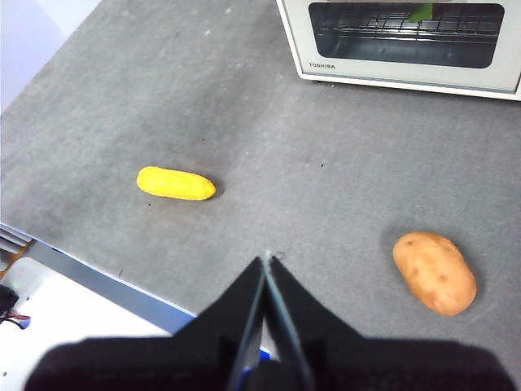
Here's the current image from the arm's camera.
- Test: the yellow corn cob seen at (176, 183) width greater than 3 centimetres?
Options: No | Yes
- Yes
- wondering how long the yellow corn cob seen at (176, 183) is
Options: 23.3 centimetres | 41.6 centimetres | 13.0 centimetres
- 13.0 centimetres
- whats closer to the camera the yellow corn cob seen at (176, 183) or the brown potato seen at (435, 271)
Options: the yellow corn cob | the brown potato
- the brown potato
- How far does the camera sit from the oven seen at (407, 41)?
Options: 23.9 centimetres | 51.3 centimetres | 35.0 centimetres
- 51.3 centimetres
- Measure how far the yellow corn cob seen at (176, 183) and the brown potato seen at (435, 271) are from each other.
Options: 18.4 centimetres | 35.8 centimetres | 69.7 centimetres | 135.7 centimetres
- 35.8 centimetres
